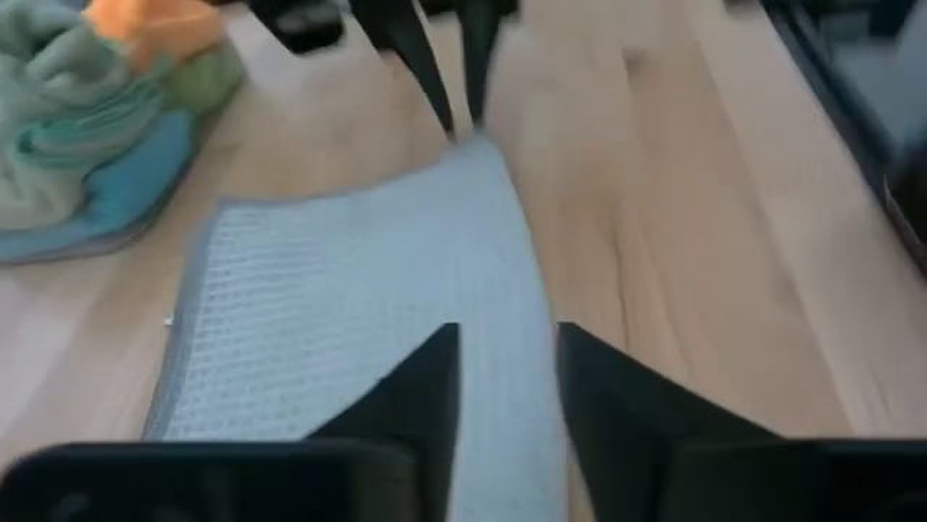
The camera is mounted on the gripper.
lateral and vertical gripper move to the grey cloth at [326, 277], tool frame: Left by 8.6 centimeters, down by 3.7 centimeters.
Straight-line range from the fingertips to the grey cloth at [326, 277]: 16.6 centimeters.
